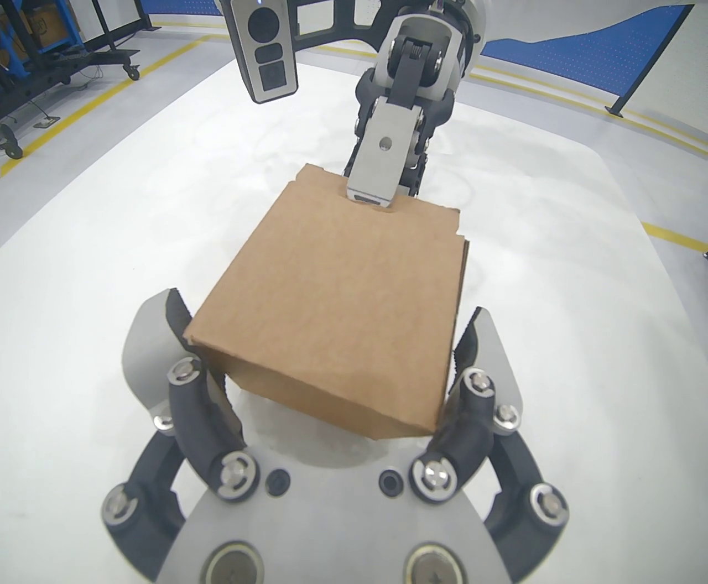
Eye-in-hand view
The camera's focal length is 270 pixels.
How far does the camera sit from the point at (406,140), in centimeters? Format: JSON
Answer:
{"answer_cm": 12.8}
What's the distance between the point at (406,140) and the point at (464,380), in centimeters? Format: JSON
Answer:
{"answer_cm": 11.3}
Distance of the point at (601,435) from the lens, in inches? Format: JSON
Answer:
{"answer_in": 6.2}
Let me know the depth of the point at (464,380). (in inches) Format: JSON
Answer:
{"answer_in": 3.2}
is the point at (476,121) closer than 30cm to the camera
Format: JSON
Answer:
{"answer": false}
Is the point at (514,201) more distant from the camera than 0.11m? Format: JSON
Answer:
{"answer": true}
